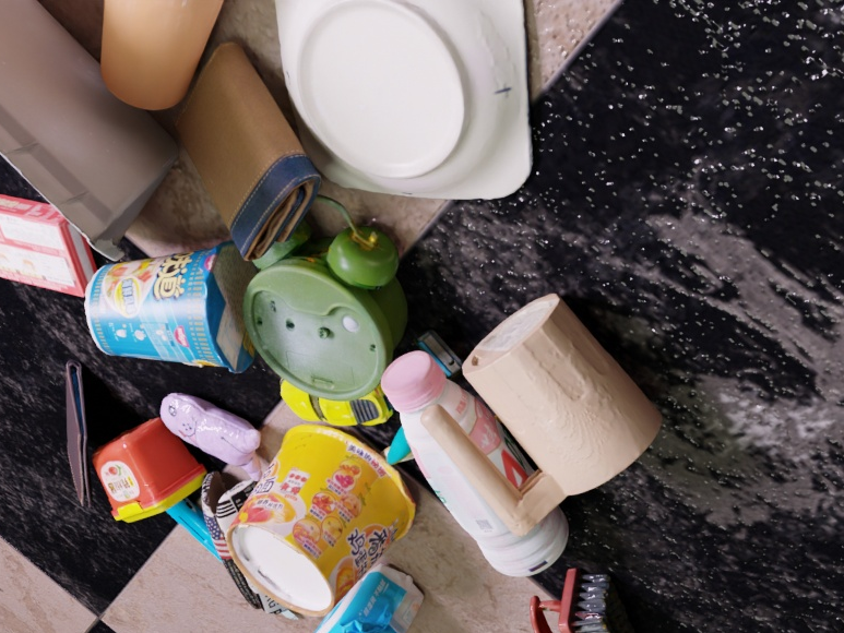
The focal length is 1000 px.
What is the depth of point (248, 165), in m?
0.641
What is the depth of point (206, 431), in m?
0.886
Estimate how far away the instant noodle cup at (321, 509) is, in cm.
84.4
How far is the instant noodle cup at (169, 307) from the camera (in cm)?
75.5
